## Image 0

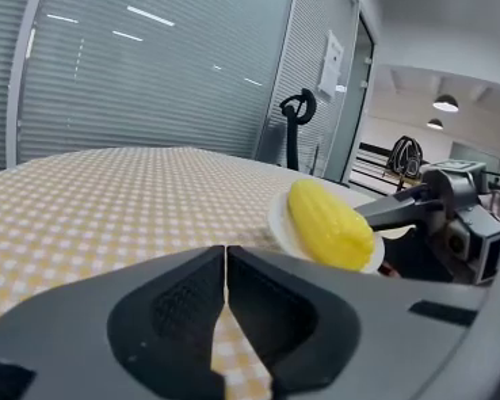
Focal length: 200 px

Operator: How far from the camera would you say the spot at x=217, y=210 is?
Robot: Estimated at 33.9 cm.
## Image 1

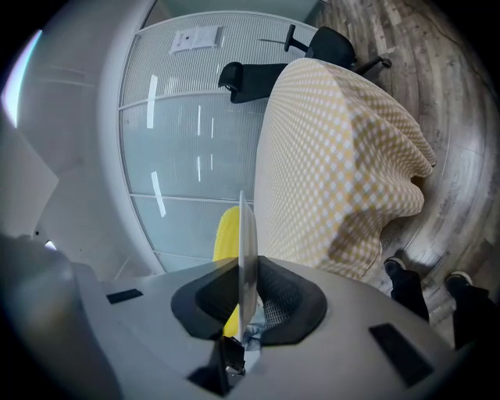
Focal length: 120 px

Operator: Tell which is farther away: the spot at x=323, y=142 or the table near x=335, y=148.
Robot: It's the spot at x=323, y=142.
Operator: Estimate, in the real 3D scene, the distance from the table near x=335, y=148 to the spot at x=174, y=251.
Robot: Straight line: 222.4 cm.
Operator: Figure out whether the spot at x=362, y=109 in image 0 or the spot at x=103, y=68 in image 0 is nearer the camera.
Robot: Going with the spot at x=103, y=68 in image 0.
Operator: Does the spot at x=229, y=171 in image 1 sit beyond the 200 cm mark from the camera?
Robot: No.
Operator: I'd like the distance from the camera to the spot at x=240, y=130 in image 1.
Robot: It's 99.5 cm away.
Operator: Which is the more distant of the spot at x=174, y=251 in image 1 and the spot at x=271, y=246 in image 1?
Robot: Farther: the spot at x=174, y=251 in image 1
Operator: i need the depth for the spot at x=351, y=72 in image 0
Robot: Maybe 213.7 cm.
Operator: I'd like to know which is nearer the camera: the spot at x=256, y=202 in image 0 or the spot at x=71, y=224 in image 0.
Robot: Should be the spot at x=71, y=224 in image 0.
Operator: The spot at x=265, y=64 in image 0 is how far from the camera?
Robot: Looks like 87.8 cm.
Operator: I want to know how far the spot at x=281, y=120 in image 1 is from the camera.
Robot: Looks like 39.0 cm.
